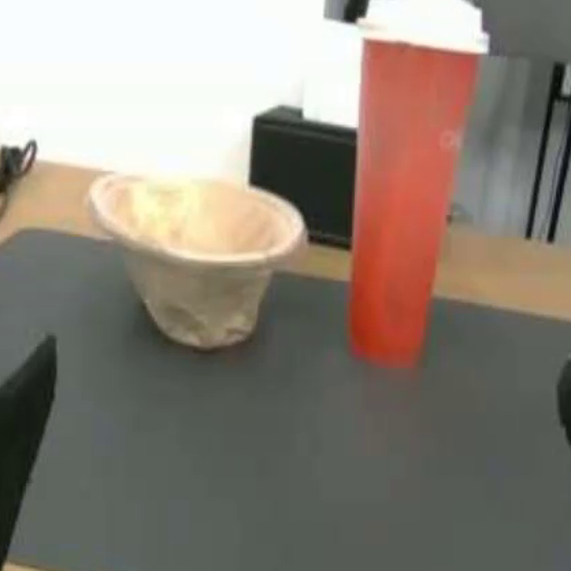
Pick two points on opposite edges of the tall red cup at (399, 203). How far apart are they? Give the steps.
Actual size ≈ 6.3 cm
Edges: (355, 197), (447, 211)
Size in pixels = √((447 − 355)² + (211 − 197)²) = 93 px
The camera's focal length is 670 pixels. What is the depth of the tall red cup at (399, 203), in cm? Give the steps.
Depth = focal length × actual size / size in pixels = 670 × 6.3 / 93 = 45.4 cm
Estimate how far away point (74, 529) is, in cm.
30.6
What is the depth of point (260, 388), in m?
0.440
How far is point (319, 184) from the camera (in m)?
0.722
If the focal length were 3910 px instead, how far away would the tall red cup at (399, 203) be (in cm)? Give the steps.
Depth = focal length × actual size / size in pixels = 3910 × 6.3 / 93 = 264.9 cm
